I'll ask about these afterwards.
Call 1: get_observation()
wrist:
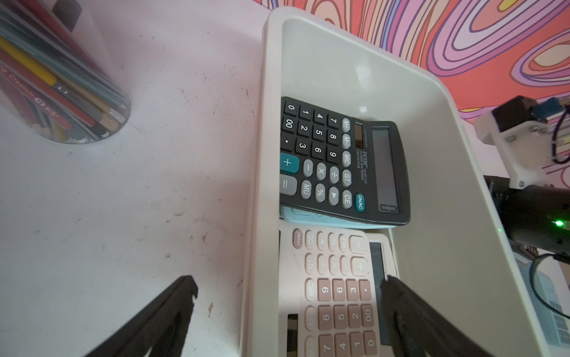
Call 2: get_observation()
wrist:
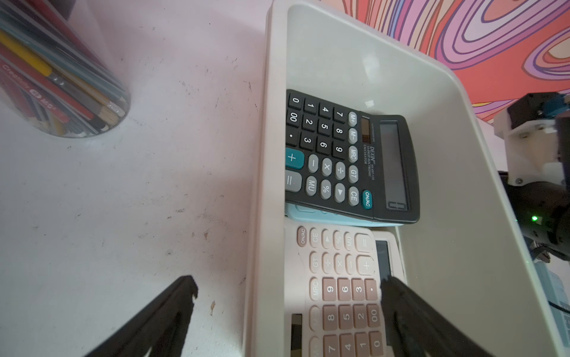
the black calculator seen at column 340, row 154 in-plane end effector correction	5.4 centimetres right; 1.4 centimetres up
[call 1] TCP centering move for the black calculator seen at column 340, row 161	5.8 centimetres right; 0.4 centimetres up
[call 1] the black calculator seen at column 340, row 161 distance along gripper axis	13.4 centimetres
